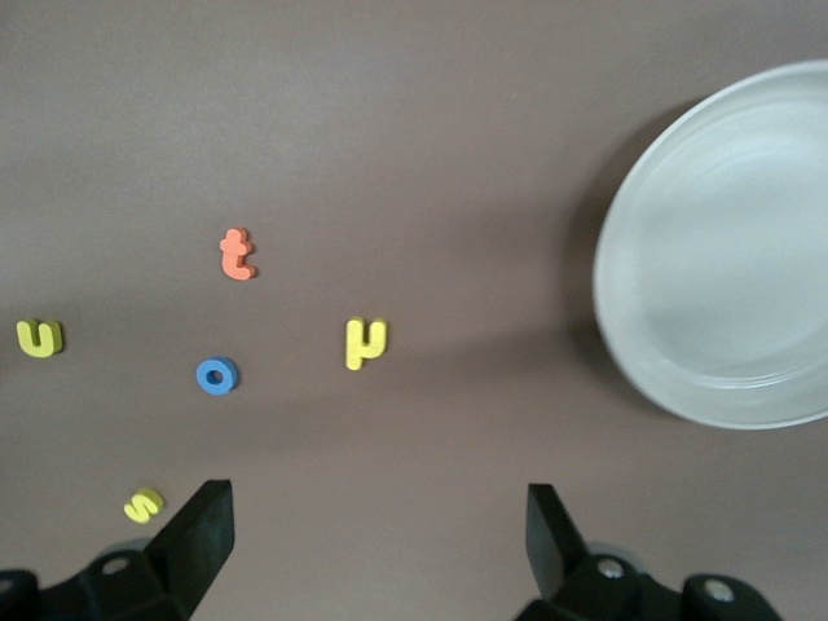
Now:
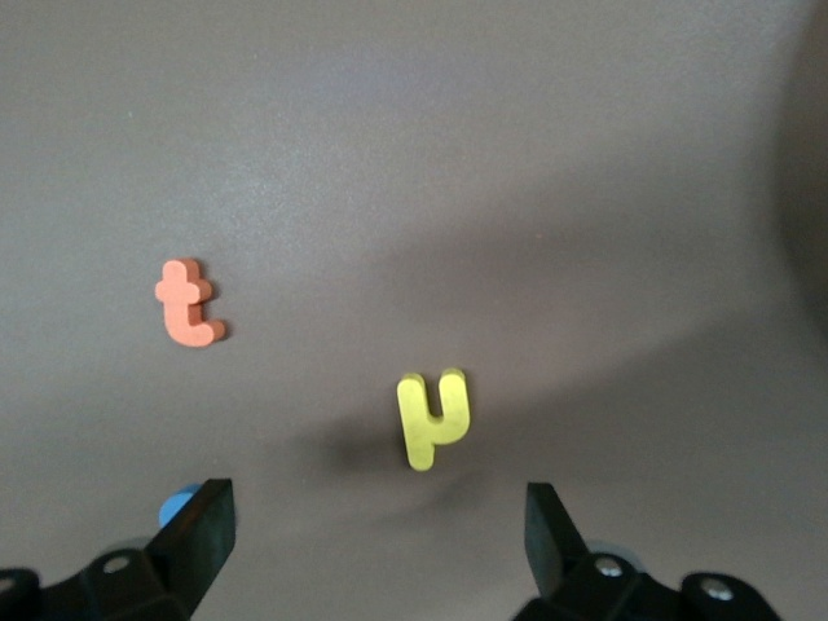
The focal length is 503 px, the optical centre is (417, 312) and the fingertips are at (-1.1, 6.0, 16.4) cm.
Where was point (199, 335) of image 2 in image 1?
[241, 273]
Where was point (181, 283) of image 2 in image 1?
[236, 242]
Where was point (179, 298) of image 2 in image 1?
[233, 250]
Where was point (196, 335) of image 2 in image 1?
[239, 273]
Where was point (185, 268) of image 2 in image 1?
[240, 234]
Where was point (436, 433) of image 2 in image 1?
[364, 351]
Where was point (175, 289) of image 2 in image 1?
[232, 245]
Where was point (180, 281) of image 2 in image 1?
[235, 241]
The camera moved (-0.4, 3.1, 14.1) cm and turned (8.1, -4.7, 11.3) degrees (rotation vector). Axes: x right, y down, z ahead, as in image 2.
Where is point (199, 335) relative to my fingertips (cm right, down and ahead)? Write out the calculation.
In image 1: (241, 273)
Lens distortion: small
Corrected for the turn = (241, 273) rotated by (-8.1, 4.7, -11.3) degrees = (288, 374)
Parallax in x = 288 - 199 = 89 px
Pixels from centre = 288 - 417 = -129 px
Depth = (focal length × move right - pixels from centre × move ahead) / parallax = (503 × (-0.4) - (-129) × 14.1) / 89 = (-201.2 - (-1818.9)) / 89 = 1617.7 / 89 = 18.2 cm
Right of the camera = (x - centre x) × depth / focal length = (199 - 417) × 18.2 / 503 = -7.9 cm
Down from the camera = (y - centre y) × depth / focal length = (335 - 312) × 18.2 / 503 = 0.8 cm
Offset = (right, down, depth) - fingertips = (-7.9, 0.8, 18.2) - (-1.1, 6.0, 16.4) = (-6.8, -5.2, 1.8) cm
Would the fingertips close on that exact spot? no
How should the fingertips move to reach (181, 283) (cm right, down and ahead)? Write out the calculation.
In image 1: (236, 242)
Lens distortion: small
Corrected for the turn = (236, 242) rotated by (-8.1, 4.7, -11.3) degrees = (279, 346)
Parallax in x = 279 - 181 = 98 px
Pixels from centre = 279 - 417 = -138 px
Depth = (focal length × move right - pixels from centre × move ahead) / parallax = (503 × (-0.4) - (-138) × 14.1) / 98 = (-201.2 - (-1945.8)) / 98 = 1744.6 / 98 = 17.8 cm
Right of the camera = (x - centre x) × depth / focal length = (181 - 417) × 17.8 / 503 = -8.4 cm
Down from the camera = (y - centre y) × depth / focal length = (283 - 312) × 17.8 / 503 = -1.0 cm
Offset = (right, down, depth) - fingertips = (-8.4, -1.0, 17.8) - (-1.1, 6.0, 16.4) = (-7.3, -7.0, 1.4) cm
Would the fingertips close on that exact spot? no
